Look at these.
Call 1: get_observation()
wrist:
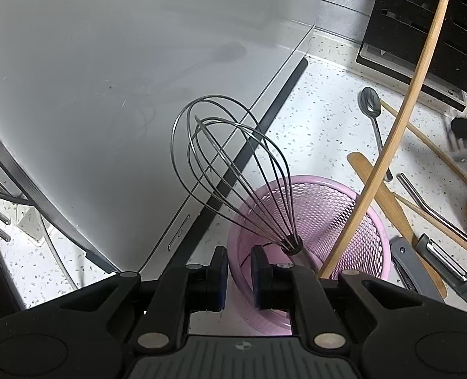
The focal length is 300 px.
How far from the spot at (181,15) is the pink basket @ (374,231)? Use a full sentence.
The spot at (181,15) lies at a distance from the pink basket @ (374,231) of about 16 centimetres.
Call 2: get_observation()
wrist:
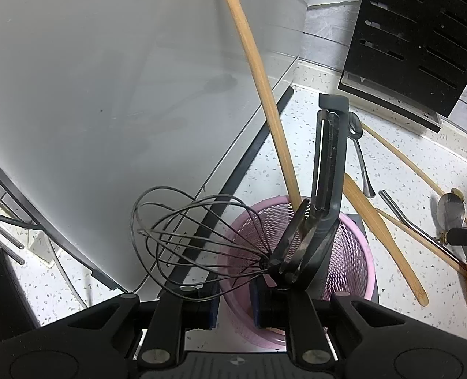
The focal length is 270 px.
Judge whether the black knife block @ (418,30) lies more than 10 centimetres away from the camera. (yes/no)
Yes
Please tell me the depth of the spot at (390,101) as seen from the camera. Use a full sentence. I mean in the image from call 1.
Relative to the camera, the spot at (390,101) sits at a depth of 33 centimetres.
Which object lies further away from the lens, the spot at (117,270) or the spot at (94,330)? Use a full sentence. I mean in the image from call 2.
Of the spot at (117,270) and the spot at (94,330), the one with the larger depth is the spot at (117,270).
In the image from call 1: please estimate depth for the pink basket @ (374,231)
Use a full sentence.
The pink basket @ (374,231) sits 17 centimetres from the camera.
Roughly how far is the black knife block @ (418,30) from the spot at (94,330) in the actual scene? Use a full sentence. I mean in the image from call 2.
In the real scene, the black knife block @ (418,30) and the spot at (94,330) are separated by 37 centimetres, point to point.
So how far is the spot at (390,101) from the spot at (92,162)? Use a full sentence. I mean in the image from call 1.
In the real scene, the spot at (390,101) and the spot at (92,162) are separated by 36 centimetres, point to point.
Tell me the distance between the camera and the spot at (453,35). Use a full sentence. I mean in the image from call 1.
The distance from the camera to the spot at (453,35) is 22 centimetres.
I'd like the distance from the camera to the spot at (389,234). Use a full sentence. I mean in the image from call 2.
Along the camera's viewing axis, the spot at (389,234) is 22 centimetres out.
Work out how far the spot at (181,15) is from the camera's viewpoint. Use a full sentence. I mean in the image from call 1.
Relative to the camera, the spot at (181,15) sits at a depth of 9 centimetres.
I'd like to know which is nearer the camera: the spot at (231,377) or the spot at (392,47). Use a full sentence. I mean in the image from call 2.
Of the spot at (231,377) and the spot at (392,47), the camera is closer to the spot at (231,377).
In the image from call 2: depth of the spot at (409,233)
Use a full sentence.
The camera's distance to the spot at (409,233) comes out to 23 centimetres.
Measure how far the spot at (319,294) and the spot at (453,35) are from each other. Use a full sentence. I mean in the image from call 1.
Between the spot at (319,294) and the spot at (453,35), the distance is 33 centimetres.
